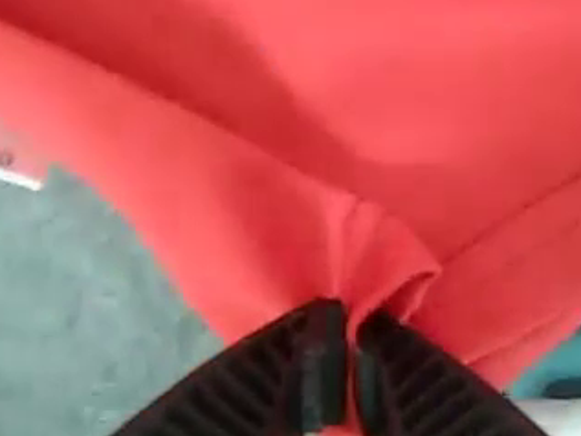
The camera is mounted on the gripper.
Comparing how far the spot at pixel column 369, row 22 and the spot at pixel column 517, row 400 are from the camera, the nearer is the spot at pixel column 369, row 22.
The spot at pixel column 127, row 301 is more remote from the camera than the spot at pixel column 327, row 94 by 4.8 cm.
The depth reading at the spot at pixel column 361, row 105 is 15.4 cm.
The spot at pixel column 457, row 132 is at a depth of 15.1 cm.
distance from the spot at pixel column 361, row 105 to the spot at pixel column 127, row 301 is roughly 8.2 cm
